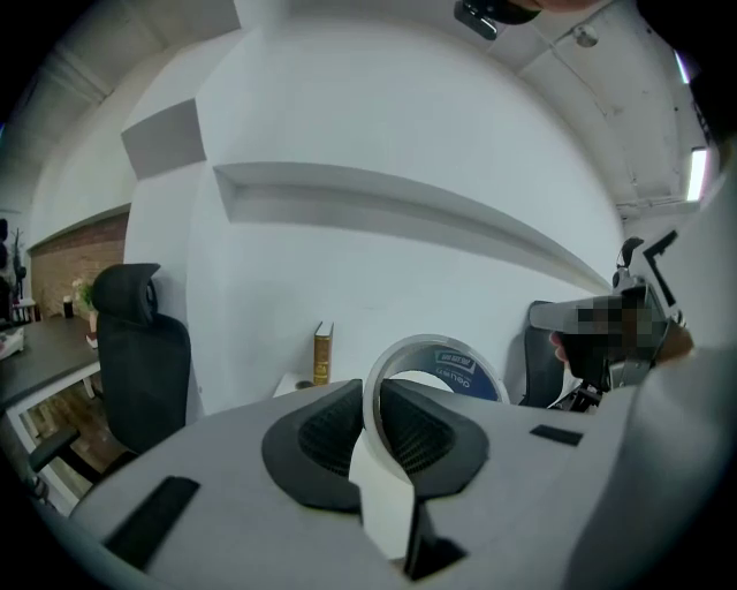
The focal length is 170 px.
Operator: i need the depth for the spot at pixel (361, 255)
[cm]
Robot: about 62.6 centimetres
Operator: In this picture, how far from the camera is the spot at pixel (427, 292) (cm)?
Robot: about 69.0 centimetres
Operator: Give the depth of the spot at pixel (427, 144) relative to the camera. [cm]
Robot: about 46.0 centimetres
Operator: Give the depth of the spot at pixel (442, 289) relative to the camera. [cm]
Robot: about 70.1 centimetres
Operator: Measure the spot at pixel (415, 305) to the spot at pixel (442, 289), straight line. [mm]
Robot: about 143 millimetres
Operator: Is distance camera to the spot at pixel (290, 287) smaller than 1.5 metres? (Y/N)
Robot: Y
